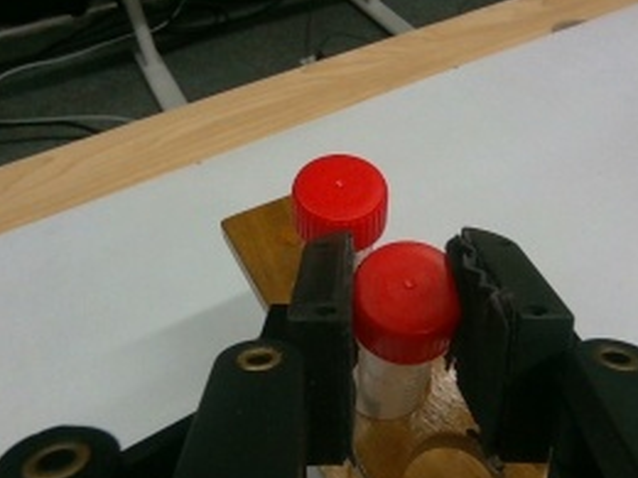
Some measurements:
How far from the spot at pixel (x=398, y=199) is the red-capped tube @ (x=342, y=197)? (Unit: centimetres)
20.5 centimetres

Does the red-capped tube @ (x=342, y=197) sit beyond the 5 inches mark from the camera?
nope

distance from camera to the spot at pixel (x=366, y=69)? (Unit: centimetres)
43.6 centimetres

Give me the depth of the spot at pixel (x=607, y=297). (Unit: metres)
0.244 metres

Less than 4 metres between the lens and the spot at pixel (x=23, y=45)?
yep

